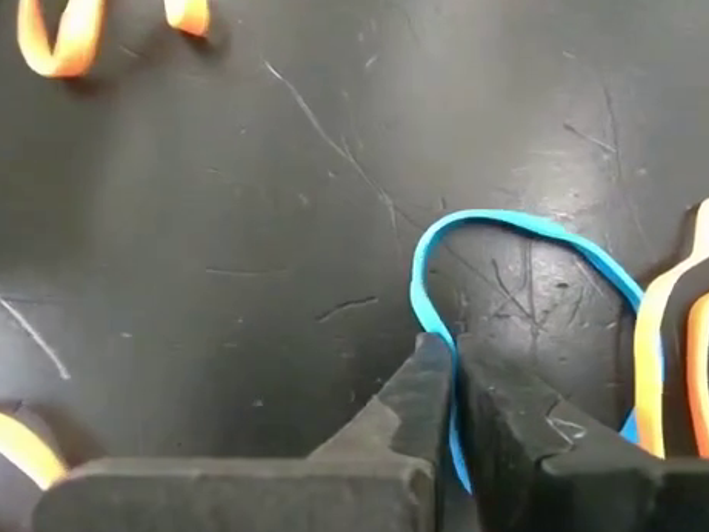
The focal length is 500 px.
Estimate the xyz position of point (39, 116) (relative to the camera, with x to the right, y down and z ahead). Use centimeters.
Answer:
(-7.5, -3.6, 12.8)

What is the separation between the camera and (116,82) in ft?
0.412

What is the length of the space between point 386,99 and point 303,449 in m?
0.082

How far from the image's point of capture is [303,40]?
0.393ft

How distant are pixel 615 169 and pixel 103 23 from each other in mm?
127

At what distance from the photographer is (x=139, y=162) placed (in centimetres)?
12.3

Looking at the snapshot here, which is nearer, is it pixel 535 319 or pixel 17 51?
pixel 535 319

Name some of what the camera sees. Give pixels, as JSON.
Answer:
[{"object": "blue rubber band", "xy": [528, 280]}, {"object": "orange band", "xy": [700, 348]}]

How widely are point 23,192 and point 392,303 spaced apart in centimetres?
9.2

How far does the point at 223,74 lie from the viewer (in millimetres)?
122

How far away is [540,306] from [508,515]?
0.052m

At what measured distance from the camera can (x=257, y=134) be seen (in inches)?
4.71

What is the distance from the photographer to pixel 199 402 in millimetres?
117

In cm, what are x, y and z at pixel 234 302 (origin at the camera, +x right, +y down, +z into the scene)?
(-2.7, 0.8, 11.7)

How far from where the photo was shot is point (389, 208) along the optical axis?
0.114 meters

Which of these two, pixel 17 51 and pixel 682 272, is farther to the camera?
pixel 17 51

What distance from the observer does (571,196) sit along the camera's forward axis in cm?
10.8
